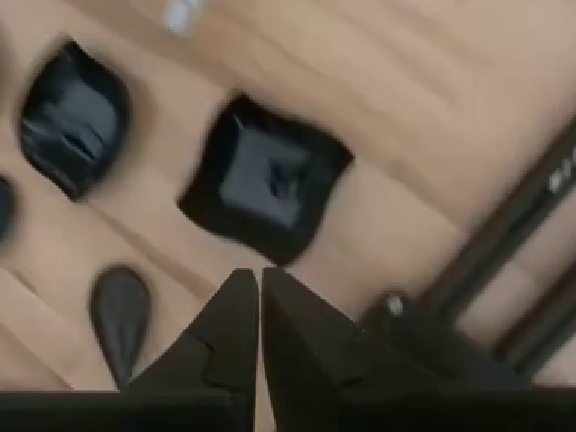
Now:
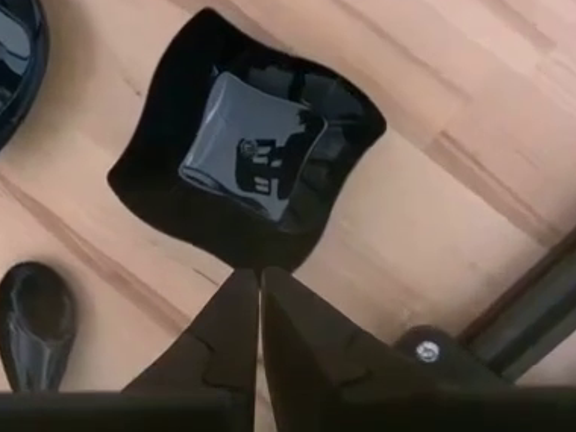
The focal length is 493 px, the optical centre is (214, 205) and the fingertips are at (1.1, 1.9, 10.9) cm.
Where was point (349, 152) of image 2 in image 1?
[333, 176]
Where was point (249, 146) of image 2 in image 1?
[268, 176]
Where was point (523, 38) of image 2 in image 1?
[441, 97]
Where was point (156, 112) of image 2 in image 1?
[207, 159]
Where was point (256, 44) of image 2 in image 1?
[271, 109]
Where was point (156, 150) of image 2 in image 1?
[208, 182]
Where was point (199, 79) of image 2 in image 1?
[234, 133]
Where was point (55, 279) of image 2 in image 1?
[135, 277]
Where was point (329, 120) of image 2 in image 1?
[320, 157]
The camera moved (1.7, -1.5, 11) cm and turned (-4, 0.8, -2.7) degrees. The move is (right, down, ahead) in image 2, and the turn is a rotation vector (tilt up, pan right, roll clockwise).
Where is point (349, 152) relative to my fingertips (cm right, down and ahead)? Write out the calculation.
Same point in image 1: (333, 176)
Lens distortion: small
Corrected for the turn = (333, 176) rotated by (4, -0.8, 2.7) degrees = (328, 147)
Disparity in x = 328 − 349 = -21 px
Pixels from centre = 328 − 214 = 114 px
Depth = (focal length × move right − pixels from centre × move ahead) ÷ disparity = (493 × 1.7 − 114 × 11) ÷ (-21) = (838.1 − 1254) ÷ (-21) = -415.9 ÷ (-21) = 19.8 cm
Right of the camera = (x − centre x) × depth ÷ focal length = (349 − 214) × 19.8 ÷ 493 = 5.4 cm
Down from the camera = (y − centre y) × depth ÷ focal length = (152 − 205) × 19.8 ÷ 493 = -2.1 cm
Offset = (right, down, depth) − fingertips = (5.4, -2.1, 19.8) − (1.1, 1.9, 10.9) = (4.3, -4.0, 8.9) cm
If I closed now, would that point be between the fingertips? no
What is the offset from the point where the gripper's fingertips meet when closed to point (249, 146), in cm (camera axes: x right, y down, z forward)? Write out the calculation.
Same point in image 1: (268, 176)
Lens distortion: small
Corrected for the turn = (268, 176) rotated by (4, -0.8, 2.7) degrees = (263, 144)
Disparity in x = 263 − 249 = 14 px
Pixels from centre = 263 − 214 = 49 px
Depth = (focal length × move right − pixels from centre × move ahead) ÷ disparity = (493 × 1.7 − 49 × 11) ÷ 14 = (838.1 − 539) ÷ 14 = 299.1 ÷ 14 = 21.4 cm
Right of the camera = (x − centre x) × depth ÷ focal length = (249 − 214) × 21.4 ÷ 493 = 1.5 cm
Down from the camera = (y − centre y) × depth ÷ focal length = (146 − 205) × 21.4 ÷ 493 = -2.6 cm
Offset = (right, down, depth) − fingertips = (1.5, -2.6, 21.4) − (1.1, 1.9, 10.9) = (0.4, -4.5, 10.5) cm
If I closed now, would that point be between the fingertips? no
